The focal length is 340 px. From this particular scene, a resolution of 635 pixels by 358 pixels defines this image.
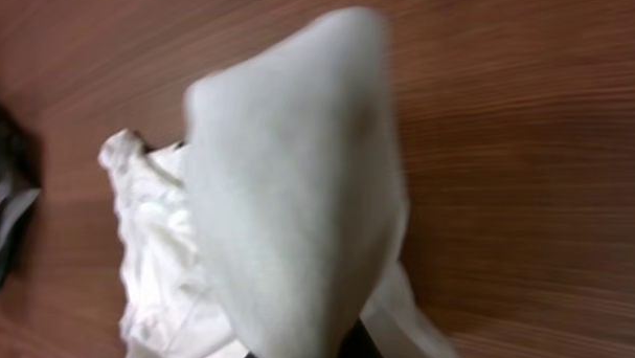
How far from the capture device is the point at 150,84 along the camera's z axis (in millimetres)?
349

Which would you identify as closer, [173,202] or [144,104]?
[173,202]

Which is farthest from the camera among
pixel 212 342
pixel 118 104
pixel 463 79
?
pixel 118 104

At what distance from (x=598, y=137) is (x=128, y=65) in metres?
0.416

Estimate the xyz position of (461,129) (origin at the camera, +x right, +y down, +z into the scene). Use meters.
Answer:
(0.086, -0.030, 0.203)

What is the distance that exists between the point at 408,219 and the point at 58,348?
1.715 feet

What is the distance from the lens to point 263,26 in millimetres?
276

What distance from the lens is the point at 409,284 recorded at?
219 mm

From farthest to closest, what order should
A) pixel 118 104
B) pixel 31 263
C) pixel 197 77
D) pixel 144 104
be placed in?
pixel 31 263 > pixel 118 104 > pixel 144 104 > pixel 197 77

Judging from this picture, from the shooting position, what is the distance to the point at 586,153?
174mm

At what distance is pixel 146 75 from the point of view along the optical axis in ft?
1.155

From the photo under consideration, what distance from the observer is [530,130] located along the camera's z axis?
0.609 ft

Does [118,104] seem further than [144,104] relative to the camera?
Yes

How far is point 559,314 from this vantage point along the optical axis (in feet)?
0.590

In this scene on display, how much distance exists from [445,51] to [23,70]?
606 mm

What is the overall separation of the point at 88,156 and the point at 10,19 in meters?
0.318

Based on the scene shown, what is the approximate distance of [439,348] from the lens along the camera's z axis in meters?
0.208

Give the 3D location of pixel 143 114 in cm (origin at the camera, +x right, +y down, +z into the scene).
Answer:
(-18.4, -6.8, 35.5)

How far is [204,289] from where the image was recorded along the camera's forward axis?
289 millimetres

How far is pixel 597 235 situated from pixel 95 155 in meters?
0.474

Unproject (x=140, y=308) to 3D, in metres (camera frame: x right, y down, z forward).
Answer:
(-0.181, 0.132, 0.342)

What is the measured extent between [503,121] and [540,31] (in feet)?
0.165

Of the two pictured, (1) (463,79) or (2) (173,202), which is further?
(2) (173,202)
